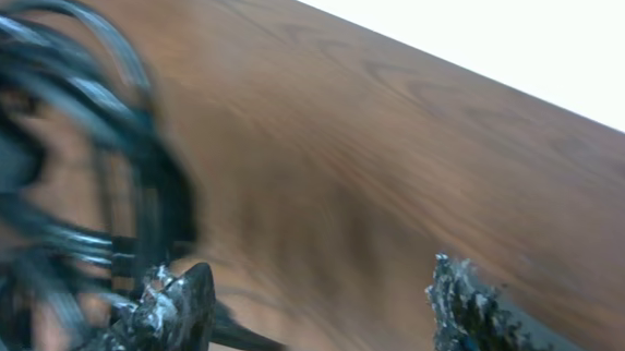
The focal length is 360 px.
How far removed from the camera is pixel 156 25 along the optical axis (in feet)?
2.474

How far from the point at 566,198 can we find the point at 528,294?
164 millimetres

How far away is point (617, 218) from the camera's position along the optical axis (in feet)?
1.511

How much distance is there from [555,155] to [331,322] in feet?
1.370

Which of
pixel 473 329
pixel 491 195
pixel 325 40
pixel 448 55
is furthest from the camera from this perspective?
pixel 325 40

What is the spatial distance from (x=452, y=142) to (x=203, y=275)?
525 millimetres

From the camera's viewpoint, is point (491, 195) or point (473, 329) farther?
point (491, 195)

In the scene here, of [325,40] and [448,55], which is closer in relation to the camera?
[448,55]

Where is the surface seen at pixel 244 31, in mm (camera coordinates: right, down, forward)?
(-141, -301, 737)

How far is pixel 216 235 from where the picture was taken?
461mm

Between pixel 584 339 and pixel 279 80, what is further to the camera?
pixel 279 80

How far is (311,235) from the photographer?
0.458m

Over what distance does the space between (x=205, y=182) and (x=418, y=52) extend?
1.529 feet

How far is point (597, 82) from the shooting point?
1.730 feet

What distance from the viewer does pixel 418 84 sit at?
2.051 ft

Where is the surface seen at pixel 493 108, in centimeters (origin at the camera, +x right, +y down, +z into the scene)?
(30.3, -11.2, 58.5)

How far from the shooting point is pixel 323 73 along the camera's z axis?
650 mm

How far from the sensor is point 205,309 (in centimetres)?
8.3

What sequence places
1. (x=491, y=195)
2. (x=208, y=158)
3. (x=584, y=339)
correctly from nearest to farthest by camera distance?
(x=584, y=339) → (x=491, y=195) → (x=208, y=158)

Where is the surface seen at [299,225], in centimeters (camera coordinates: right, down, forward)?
(-1.7, 6.5, 46.7)

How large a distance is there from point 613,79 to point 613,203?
18.8 centimetres

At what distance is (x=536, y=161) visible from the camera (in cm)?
51.9

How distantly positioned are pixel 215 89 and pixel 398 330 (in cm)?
48.4
